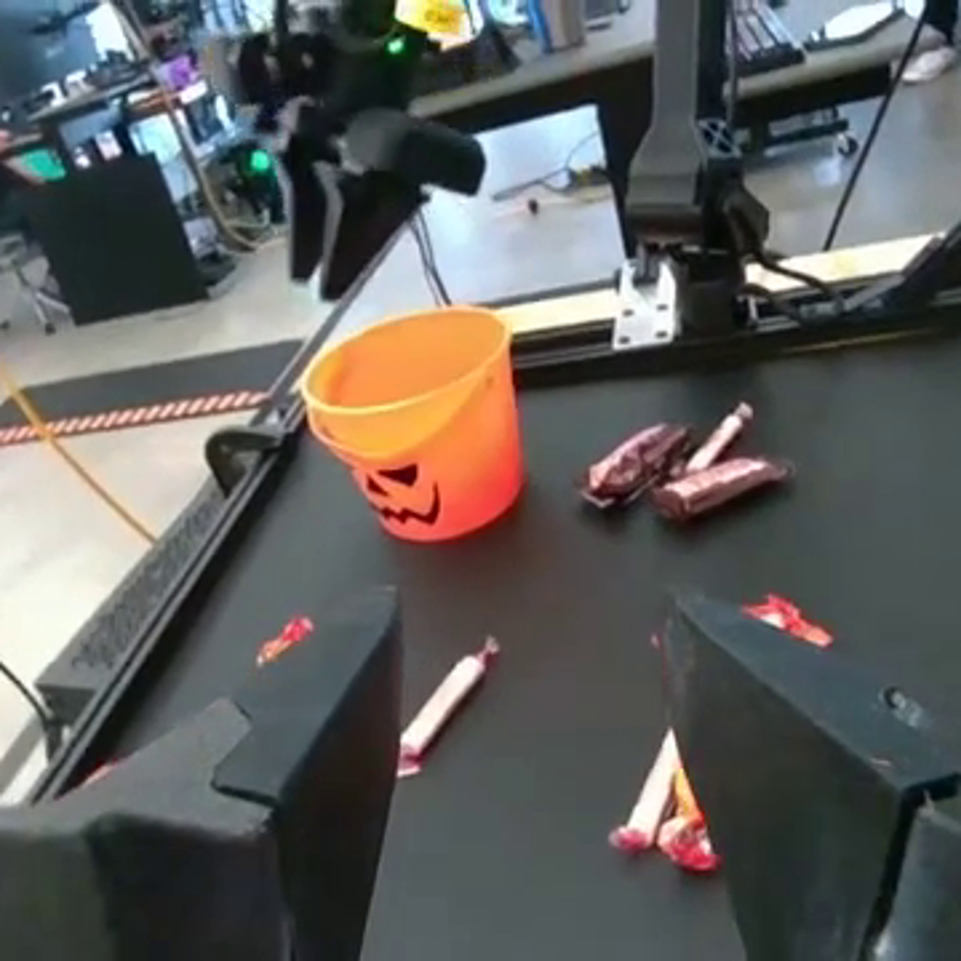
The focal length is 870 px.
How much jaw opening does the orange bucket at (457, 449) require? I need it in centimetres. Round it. 12 cm
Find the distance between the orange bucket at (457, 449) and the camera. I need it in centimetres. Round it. 56 cm
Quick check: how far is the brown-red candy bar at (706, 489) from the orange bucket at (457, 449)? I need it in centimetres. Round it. 16 cm
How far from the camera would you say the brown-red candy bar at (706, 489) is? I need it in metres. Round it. 0.53 m
